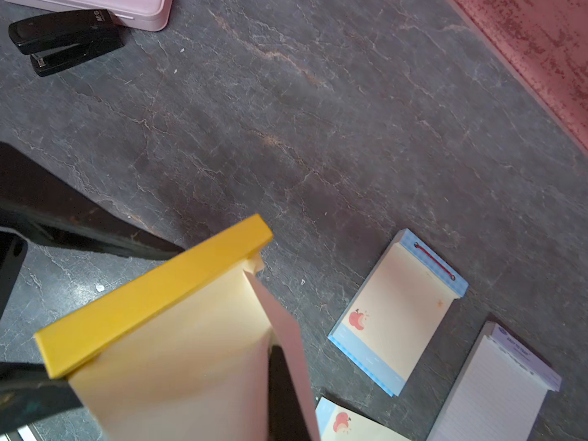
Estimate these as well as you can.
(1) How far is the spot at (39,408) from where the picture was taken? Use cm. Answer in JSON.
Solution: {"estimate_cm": 7.9}
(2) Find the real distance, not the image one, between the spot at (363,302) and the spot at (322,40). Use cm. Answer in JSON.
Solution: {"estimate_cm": 32.0}
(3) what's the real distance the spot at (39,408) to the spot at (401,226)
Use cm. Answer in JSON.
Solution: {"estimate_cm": 35.3}
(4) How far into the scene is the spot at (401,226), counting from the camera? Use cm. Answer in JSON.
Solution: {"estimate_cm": 36.1}
